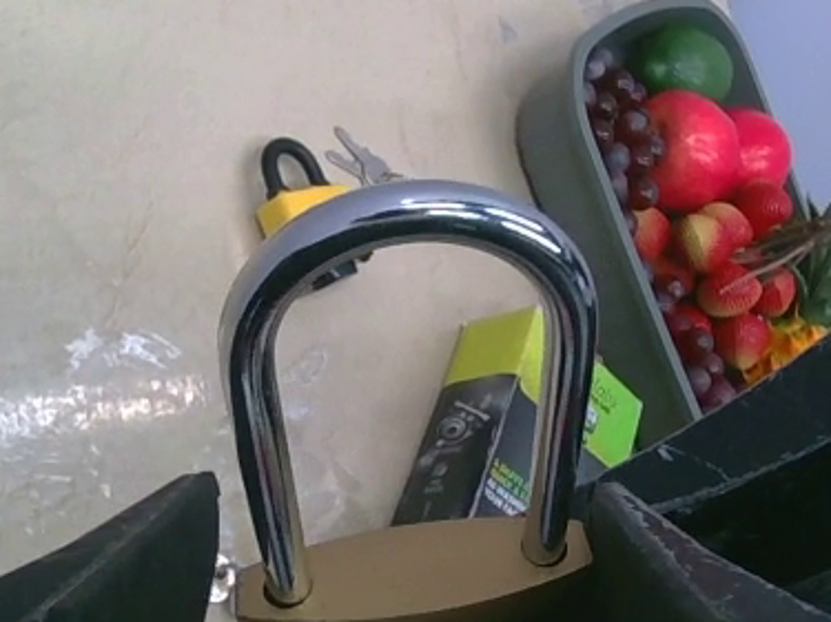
How far should the hand move laterally to line up with the brass padlock at (388,600)?
Answer:
About 0.001 m left.
